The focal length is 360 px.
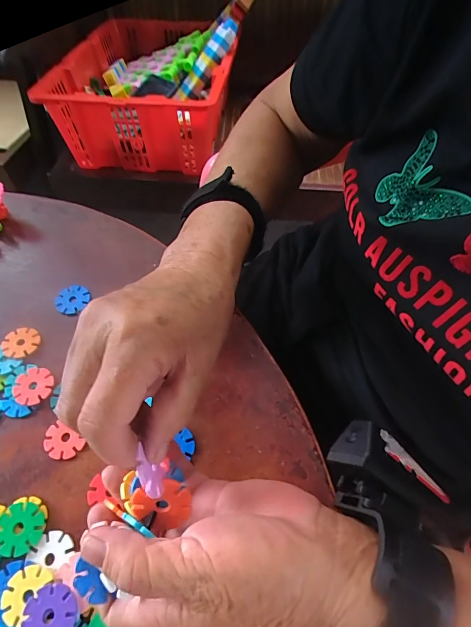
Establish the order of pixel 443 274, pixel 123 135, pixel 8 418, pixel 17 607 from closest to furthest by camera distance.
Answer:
pixel 443 274
pixel 17 607
pixel 8 418
pixel 123 135

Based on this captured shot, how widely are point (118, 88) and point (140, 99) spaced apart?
0.235 metres

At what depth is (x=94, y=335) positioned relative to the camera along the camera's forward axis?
160mm

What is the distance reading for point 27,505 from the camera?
10.03 inches

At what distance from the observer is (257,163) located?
0.923ft

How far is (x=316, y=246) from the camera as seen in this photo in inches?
15.13

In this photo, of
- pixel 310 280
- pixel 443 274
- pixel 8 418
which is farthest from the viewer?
pixel 310 280

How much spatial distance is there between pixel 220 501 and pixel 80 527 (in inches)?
4.65

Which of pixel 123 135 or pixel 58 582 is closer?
pixel 58 582

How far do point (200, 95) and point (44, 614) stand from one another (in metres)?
0.891

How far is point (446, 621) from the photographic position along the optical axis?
14.9 cm

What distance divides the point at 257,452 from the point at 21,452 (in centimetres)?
18.1

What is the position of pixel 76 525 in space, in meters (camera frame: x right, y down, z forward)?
(-0.110, 0.147, 0.251)

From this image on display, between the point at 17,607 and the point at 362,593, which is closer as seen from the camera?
the point at 362,593

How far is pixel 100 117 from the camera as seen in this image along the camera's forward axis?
65.0 centimetres

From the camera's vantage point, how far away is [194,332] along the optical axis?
0.175 meters

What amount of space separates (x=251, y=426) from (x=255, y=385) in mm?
33

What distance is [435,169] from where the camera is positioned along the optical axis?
7.53 inches

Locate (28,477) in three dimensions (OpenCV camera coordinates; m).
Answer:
(-0.154, 0.121, 0.268)

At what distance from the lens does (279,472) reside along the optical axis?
0.266 meters

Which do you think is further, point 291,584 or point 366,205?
point 366,205

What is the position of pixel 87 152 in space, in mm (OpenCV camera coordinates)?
(-299, -325, 731)

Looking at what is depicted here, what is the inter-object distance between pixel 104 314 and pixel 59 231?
28.4 cm
